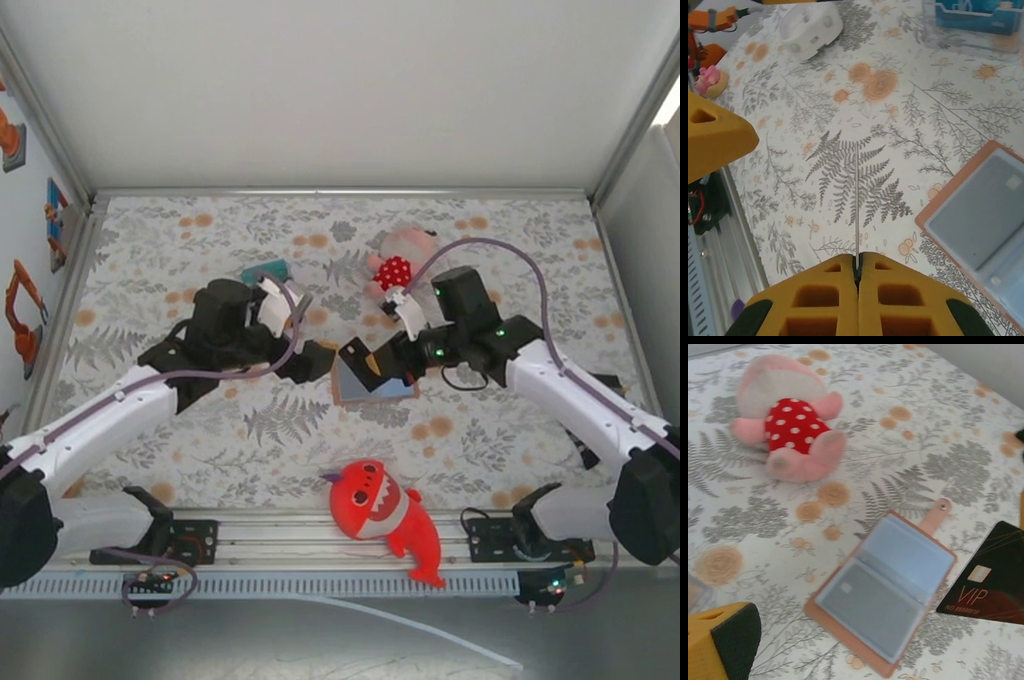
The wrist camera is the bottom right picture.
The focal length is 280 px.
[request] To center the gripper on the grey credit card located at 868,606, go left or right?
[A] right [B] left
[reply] B
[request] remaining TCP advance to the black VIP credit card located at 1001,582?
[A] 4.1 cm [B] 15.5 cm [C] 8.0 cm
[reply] A
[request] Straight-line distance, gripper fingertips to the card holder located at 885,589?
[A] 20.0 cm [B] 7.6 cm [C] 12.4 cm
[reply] A
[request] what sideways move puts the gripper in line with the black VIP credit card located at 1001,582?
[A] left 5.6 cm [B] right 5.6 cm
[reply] B
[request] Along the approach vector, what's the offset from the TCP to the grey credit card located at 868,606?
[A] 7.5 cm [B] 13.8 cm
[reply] B
